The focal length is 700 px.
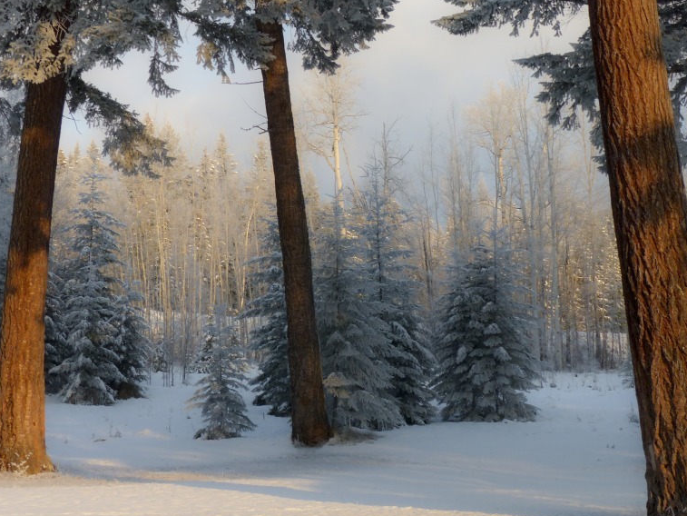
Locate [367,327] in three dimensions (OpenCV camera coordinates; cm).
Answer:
(47, 137, 1393)

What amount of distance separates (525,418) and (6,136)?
1126 centimetres

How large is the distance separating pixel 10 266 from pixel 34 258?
35cm

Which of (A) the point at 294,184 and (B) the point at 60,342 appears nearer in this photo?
(A) the point at 294,184

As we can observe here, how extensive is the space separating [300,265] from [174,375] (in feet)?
61.3

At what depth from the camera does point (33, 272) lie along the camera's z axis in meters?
9.47

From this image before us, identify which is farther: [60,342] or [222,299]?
[222,299]

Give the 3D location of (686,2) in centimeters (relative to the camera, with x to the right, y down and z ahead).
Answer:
(574, -427, 1142)

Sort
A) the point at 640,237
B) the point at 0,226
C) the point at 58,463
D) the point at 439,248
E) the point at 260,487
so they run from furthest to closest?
the point at 439,248 > the point at 0,226 > the point at 58,463 > the point at 260,487 > the point at 640,237

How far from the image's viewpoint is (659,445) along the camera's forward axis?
4.81 metres

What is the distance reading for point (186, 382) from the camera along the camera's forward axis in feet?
85.6

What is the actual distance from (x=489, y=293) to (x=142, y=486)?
9224 millimetres

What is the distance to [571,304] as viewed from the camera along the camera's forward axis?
36.7 m

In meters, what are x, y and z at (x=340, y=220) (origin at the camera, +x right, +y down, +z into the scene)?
(-0.05, -0.78, 14.46)

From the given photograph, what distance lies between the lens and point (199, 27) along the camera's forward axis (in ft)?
34.4

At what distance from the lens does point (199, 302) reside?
39.1 m

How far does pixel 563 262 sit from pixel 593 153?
786 cm

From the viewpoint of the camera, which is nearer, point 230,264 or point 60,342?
point 60,342

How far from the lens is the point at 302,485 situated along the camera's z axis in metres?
7.88

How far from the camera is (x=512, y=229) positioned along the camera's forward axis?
29.7 metres

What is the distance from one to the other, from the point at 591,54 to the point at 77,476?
369 inches

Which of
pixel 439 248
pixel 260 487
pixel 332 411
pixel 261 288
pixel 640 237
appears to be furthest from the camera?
pixel 261 288

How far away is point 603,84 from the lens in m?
5.20
